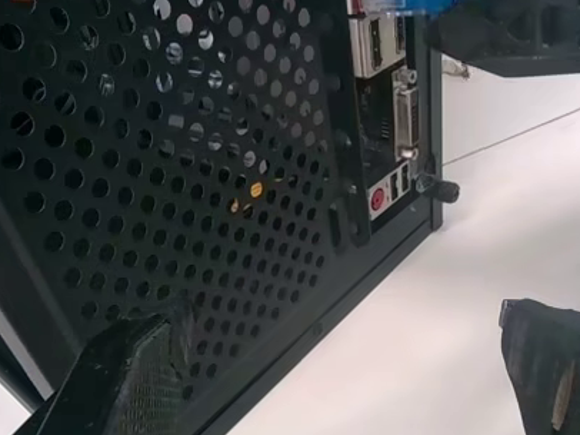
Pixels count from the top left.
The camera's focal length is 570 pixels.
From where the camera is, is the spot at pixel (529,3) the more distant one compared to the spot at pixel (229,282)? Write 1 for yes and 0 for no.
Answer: 0
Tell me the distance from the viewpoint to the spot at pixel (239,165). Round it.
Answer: Roughly 17 cm from the viewpoint.
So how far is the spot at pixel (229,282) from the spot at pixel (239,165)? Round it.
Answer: Best guess: 4 cm.
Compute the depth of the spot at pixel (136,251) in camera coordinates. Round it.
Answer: It's roughly 15 cm from the lens.
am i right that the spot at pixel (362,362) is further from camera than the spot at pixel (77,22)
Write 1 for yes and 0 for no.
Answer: 1
